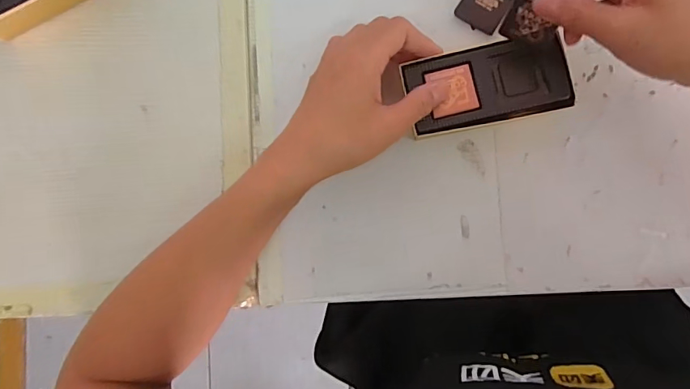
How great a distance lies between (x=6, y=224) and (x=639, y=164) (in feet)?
1.76

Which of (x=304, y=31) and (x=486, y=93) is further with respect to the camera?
(x=304, y=31)

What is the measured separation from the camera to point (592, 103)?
342 mm

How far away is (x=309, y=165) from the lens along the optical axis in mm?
286

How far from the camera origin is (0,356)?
1233 millimetres

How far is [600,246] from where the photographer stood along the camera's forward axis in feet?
1.12

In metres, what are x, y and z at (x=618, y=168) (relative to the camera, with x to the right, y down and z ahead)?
(0.210, -0.021, 0.344)

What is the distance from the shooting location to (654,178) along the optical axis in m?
0.34

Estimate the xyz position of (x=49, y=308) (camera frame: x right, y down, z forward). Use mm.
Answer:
(-240, 91, 395)

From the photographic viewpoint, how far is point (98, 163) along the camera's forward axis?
38.6 cm

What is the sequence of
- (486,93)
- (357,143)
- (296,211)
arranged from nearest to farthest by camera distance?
(357,143)
(486,93)
(296,211)

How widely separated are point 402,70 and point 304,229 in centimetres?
14.2

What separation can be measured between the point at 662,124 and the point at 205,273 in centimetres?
34.6

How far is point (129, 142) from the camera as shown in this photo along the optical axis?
0.38 metres

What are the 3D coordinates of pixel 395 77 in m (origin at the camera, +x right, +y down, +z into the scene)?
(0.037, -0.085, 0.327)

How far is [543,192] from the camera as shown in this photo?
347 mm

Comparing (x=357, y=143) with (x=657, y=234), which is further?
(x=657, y=234)

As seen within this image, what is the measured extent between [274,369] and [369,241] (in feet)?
3.24

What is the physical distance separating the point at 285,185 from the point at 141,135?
16.3 cm

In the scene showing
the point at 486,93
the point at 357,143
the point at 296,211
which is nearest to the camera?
the point at 357,143

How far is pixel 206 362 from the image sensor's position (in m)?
1.18

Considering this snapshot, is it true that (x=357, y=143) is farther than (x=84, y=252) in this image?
No

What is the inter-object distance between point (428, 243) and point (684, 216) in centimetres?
19.1
